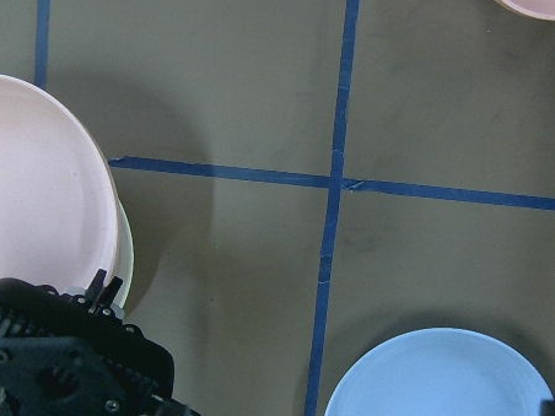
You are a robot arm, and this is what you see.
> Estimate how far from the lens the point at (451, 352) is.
It's about 471 mm away.
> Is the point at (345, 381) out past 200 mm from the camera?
Yes.
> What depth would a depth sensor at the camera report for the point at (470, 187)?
Close to 460 mm.
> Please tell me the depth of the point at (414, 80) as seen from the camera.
About 454 mm from the camera.
